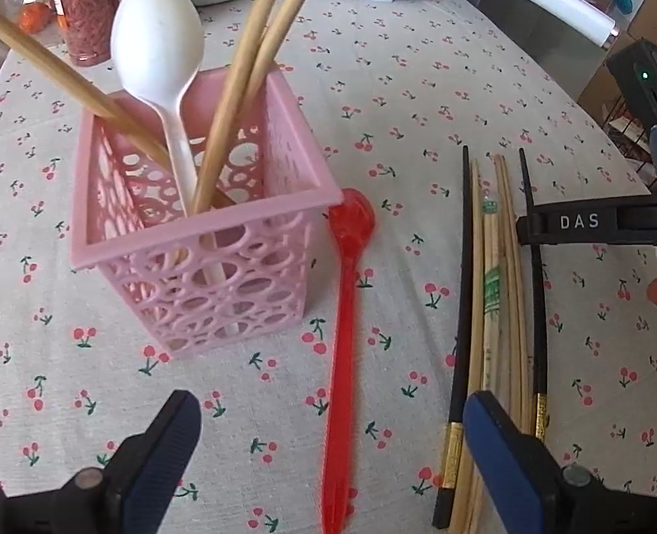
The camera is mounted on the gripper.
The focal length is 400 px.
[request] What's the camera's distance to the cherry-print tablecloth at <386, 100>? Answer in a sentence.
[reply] From the viewpoint of this photo, the cherry-print tablecloth at <386, 100> is 11.5 in away.
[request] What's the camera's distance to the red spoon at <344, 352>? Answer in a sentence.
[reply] From the viewpoint of this photo, the red spoon at <344, 352> is 7.4 in away.
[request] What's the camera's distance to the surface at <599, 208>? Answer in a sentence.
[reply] From the viewpoint of this photo, the surface at <599, 208> is 5.9 in away.
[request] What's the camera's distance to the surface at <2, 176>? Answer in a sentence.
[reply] From the viewpoint of this photo, the surface at <2, 176> is 8.4 in away.
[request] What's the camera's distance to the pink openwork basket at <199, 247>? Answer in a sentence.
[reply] From the viewpoint of this photo, the pink openwork basket at <199, 247> is 4.3 in away.
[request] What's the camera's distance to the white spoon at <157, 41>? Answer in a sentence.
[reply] From the viewpoint of this photo, the white spoon at <157, 41> is 4.4 in away.
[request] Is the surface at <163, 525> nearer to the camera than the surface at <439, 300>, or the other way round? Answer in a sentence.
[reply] Depth-wise, of the surface at <439, 300> and the surface at <163, 525>, the nearer is the surface at <163, 525>.
